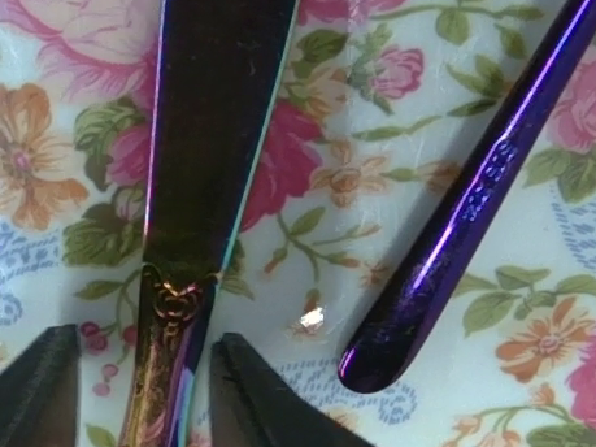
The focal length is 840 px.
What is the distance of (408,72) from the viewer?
0.132 metres

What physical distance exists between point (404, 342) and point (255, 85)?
5.5 cm

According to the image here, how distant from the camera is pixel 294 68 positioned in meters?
0.130

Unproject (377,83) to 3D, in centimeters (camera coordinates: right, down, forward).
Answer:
(1.1, -2.1, 13.3)

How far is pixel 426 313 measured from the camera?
14.9cm

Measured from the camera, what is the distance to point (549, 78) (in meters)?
0.129

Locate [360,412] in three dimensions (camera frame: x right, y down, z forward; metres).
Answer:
(0.011, 0.036, 0.162)

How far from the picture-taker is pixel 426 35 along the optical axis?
130 millimetres

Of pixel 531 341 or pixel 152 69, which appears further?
pixel 531 341

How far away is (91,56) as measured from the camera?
126 millimetres

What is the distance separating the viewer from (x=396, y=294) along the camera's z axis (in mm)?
147

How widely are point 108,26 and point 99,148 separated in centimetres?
2.0

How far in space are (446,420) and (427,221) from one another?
0.140 ft

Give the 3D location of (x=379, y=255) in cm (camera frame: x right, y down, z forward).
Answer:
(1.3, 0.5, 14.7)

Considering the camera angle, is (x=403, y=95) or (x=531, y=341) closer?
(x=403, y=95)

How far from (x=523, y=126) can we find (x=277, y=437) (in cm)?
6.5

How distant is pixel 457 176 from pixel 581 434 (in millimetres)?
62

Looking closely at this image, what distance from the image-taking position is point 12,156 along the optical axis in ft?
0.433

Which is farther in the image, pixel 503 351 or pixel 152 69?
pixel 503 351

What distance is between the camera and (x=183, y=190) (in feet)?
0.425

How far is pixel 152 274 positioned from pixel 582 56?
0.240ft
